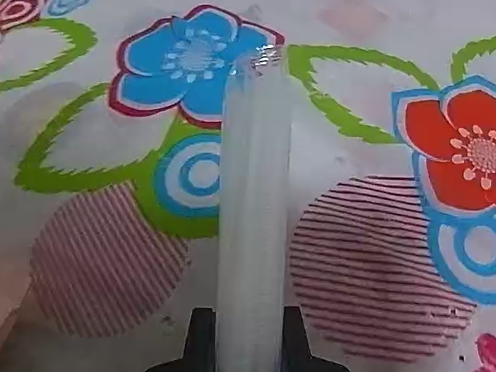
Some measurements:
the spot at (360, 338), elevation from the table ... 0 inches.
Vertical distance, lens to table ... 5 inches.
